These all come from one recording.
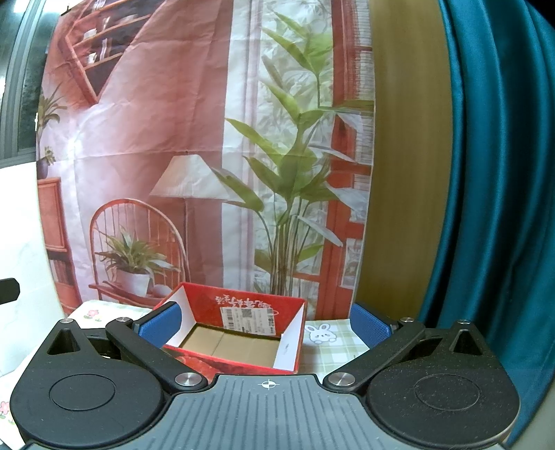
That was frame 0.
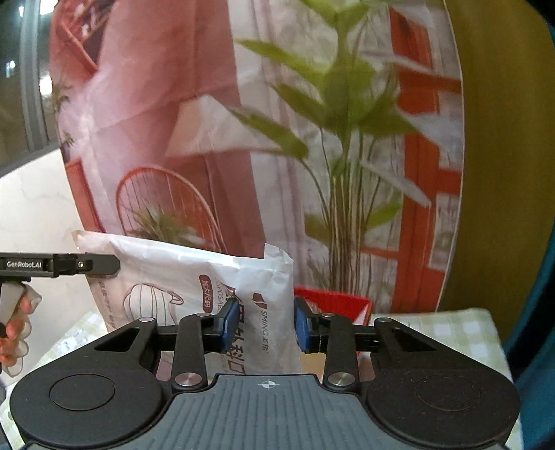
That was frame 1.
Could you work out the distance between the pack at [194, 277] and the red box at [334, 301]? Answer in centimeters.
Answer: approx 25.0 cm
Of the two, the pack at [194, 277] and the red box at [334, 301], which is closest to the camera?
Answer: the pack
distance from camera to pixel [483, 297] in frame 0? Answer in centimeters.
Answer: I'd estimate 34.9 cm.
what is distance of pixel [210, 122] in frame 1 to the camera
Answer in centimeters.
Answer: 48.4 cm, roughly.
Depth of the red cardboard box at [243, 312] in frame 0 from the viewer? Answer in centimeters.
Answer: About 58.2 cm from the camera.
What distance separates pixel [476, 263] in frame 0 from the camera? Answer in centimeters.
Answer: 36.8 cm from the camera.
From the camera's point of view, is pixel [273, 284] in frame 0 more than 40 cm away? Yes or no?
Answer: yes
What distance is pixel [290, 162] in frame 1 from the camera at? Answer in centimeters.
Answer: That's 46.7 cm.
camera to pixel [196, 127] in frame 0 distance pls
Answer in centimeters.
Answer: Somewhere near 64.3 cm.
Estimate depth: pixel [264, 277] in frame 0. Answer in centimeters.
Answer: I'd estimate 73.7 cm.
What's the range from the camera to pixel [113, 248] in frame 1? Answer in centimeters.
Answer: 17.2 cm.
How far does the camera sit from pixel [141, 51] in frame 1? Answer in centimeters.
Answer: Its depth is about 45.7 cm.
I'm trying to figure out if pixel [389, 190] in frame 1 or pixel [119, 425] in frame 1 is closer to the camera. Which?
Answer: Pixel [119, 425] in frame 1 is in front.
